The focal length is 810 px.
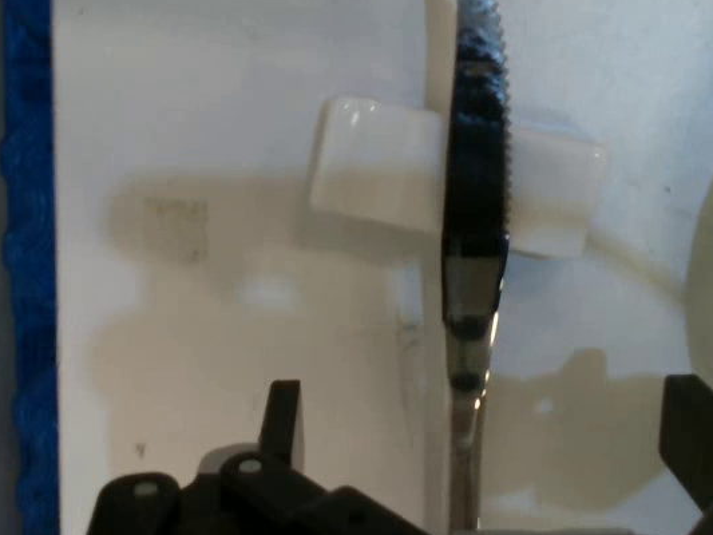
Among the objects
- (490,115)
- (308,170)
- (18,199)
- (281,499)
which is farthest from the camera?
(18,199)

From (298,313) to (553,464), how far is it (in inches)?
3.39

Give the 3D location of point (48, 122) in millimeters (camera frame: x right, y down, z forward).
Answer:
(-173, -82, 453)

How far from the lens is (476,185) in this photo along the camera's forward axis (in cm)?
21.0

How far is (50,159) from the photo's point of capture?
1.476 ft

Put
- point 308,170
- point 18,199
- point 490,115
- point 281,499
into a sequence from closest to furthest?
point 281,499
point 490,115
point 308,170
point 18,199

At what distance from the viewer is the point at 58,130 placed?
0.23m

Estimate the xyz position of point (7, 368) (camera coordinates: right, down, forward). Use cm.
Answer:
(-23.9, 6.9, 55.2)

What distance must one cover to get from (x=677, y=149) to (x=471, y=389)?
8.6 cm

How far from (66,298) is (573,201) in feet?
0.49

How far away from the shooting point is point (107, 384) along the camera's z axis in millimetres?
247

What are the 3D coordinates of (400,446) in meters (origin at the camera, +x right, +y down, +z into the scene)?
(0.013, 0.053, 0.242)

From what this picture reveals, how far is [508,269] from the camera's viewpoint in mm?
230

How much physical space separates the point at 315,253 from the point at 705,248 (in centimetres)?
10.7

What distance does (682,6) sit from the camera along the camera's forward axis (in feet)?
0.71

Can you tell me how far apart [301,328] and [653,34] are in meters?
0.12

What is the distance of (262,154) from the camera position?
0.23 m

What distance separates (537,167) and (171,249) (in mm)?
107

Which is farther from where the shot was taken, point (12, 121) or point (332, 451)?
point (12, 121)

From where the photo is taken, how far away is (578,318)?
0.760 ft

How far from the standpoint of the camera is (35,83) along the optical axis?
45.9 centimetres

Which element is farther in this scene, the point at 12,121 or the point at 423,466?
the point at 12,121
